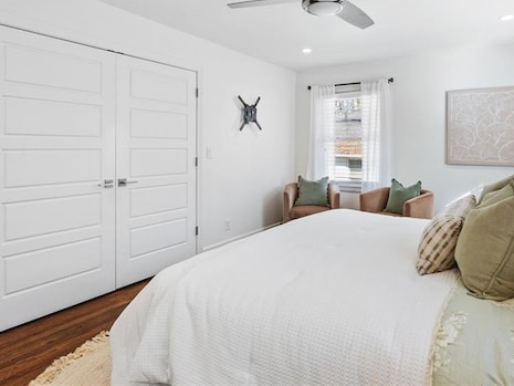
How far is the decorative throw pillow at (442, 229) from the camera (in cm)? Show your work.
Edge pixels: (464, 195), (436, 273)
Actual span ≈ 36.8 cm
Span in the image = √((464 - 436)² + (273 - 195)²) = 83 px
Focal length ≈ 350 px
Distance from the camera = focal length · actual span / span in the image = 350 · 36.8 / 83 = 155.2 cm
